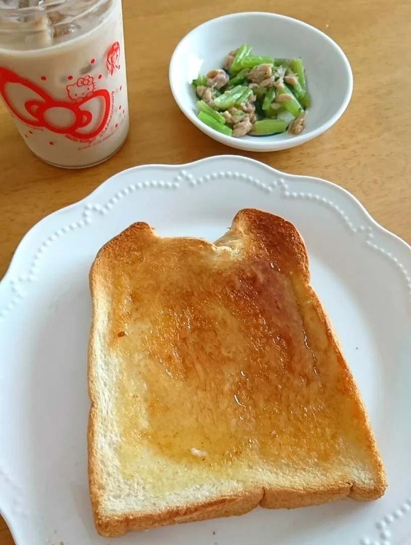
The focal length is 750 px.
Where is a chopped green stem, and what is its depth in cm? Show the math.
Position in the image: (301, 81)
Endpoints: (295, 59), (307, 107)
Apparent size = √((307 − 295)² + (107 − 59)²) = 49 px
True size ≈ 2.7 cm
Distance from the camera = focal length × true size ÷ apparent size = 750 × 2.7 ÷ 49 = 41.3 cm
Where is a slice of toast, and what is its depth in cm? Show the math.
Position in the image: (218, 381)
Endpoints: (142, 223), (265, 506)
Apparent size = √((265 − 142)² + (506 − 223)²) = 309 px
True size ≈ 13.3 cm
Distance from the camera = focal length × true size ÷ apparent size = 750 × 13.3 ÷ 309 = 32.3 cm
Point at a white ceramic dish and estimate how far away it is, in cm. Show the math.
Position in the image: (272, 45)
Endpoints: (174, 54), (351, 86)
Apparent size = √((351 − 174)² + (86 − 54)²) = 180 px
True size ≈ 9.9 cm
Distance from the camera = focal length × true size ÷ apparent size = 750 × 9.9 ÷ 180 = 41.2 cm
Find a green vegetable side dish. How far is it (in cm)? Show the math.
Position in the image: (253, 95)
Endpoints: (197, 95), (309, 95)
Apparent size = 309 − 197 = 112 px
True size ≈ 6.0 cm
Distance from the camera = focal length × true size ÷ apparent size = 750 × 6.0 ÷ 112 = 40.2 cm
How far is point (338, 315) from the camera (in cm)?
34.9
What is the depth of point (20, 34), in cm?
31.0
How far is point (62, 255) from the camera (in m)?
0.354
